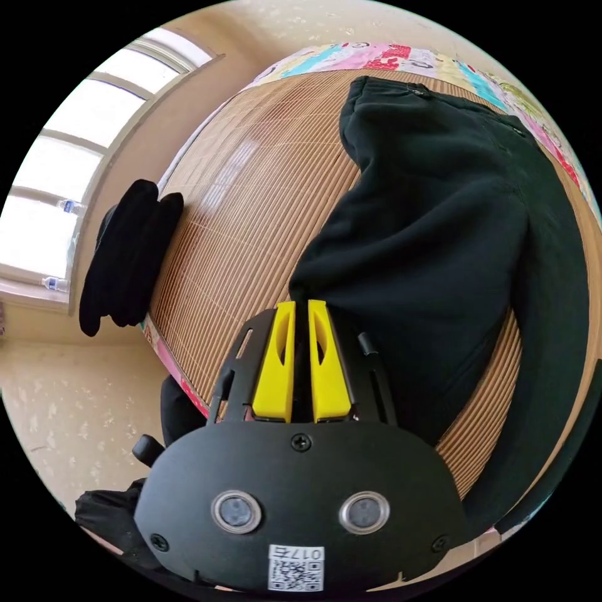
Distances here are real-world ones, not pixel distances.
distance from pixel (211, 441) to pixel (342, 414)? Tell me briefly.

Approximately 0.047 m.

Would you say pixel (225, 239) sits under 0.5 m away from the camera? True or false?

True

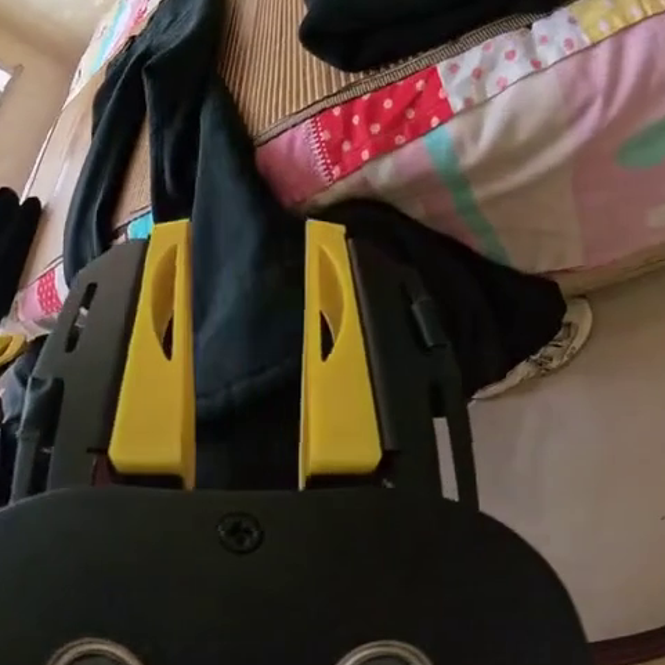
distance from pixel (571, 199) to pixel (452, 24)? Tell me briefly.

Approximately 0.188 m.

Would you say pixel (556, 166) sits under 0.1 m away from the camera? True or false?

False

